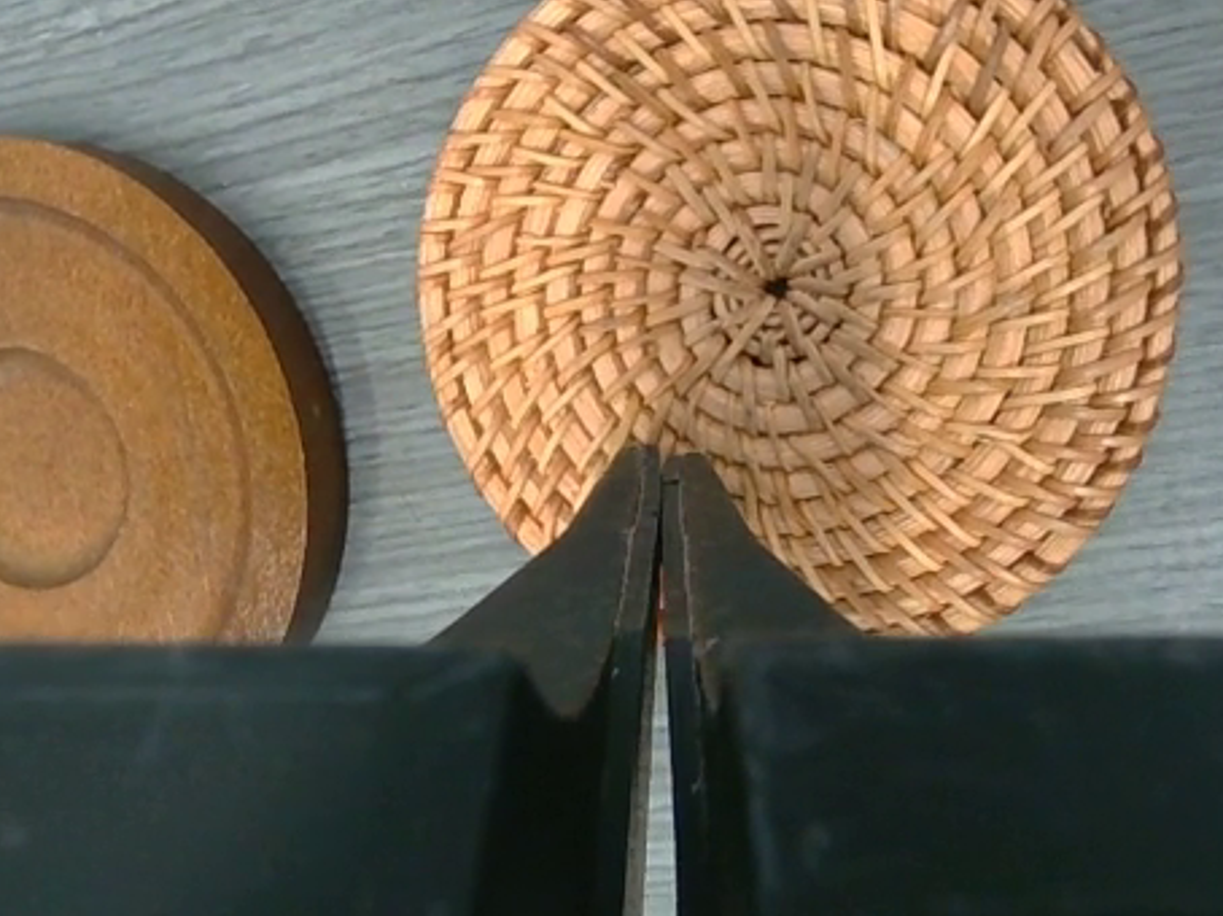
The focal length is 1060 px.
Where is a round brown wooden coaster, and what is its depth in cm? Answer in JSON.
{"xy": [87, 429], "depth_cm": 17.2}
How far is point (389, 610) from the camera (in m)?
0.171
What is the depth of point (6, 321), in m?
0.170
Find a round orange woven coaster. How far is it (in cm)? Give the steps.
Pixel: (801, 200)
Edge pixels: (438, 170), (1172, 342)
Apparent size = √((1172 - 438)² + (342 - 170)²) = 754 px
Actual size ≈ 10.1 cm
Depth = focal length · actual size / apparent size = 1060 · 10.1 / 754 = 14.2 cm
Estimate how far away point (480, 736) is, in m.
0.043
